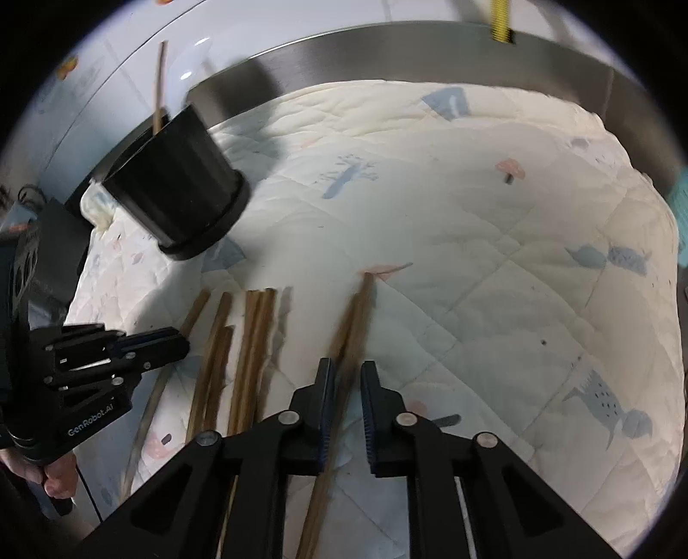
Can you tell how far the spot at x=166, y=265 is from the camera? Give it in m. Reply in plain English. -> It's about 0.217 metres away.
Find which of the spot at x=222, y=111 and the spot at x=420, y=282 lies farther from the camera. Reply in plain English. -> The spot at x=222, y=111 lies farther out.
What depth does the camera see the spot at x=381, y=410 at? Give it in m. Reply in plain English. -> About 0.085 metres.
